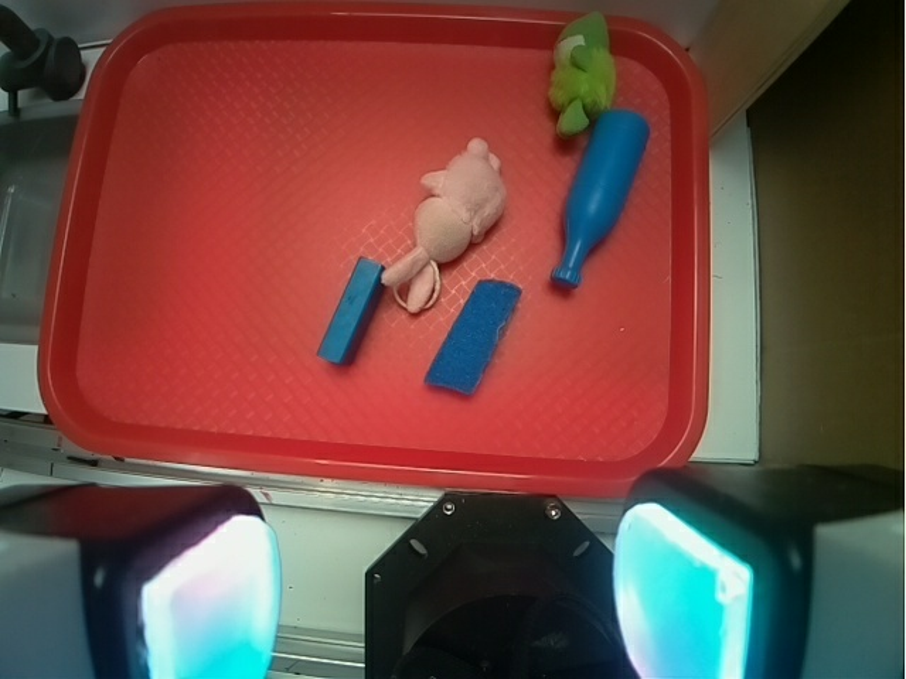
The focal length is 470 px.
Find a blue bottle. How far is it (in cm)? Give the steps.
Location: (602, 195)
Edge pixels: (571, 188), (623, 208)
Size in pixels = √((623 - 571)² + (208 - 188)²) = 56 px
Actual size ≈ 3.2 cm
Distance = focal length · actual size / size in pixels = 470 · 3.2 / 56 = 26.9 cm
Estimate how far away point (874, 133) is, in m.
0.194
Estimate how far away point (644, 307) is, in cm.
28.2
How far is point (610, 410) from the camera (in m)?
0.278
